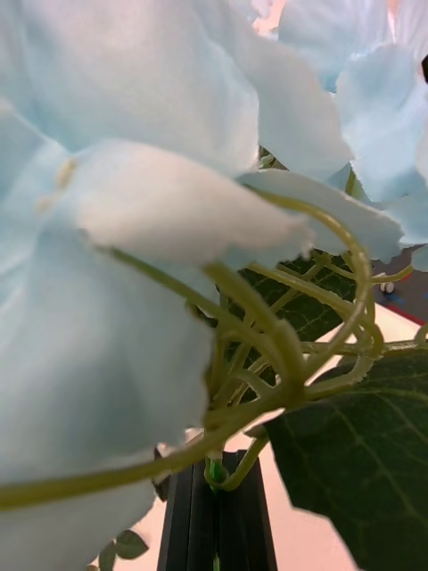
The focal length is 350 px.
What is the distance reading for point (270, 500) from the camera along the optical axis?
20.45 inches

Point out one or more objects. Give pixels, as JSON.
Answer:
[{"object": "pale blue flower", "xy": [117, 268]}]

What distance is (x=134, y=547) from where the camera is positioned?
0.590m
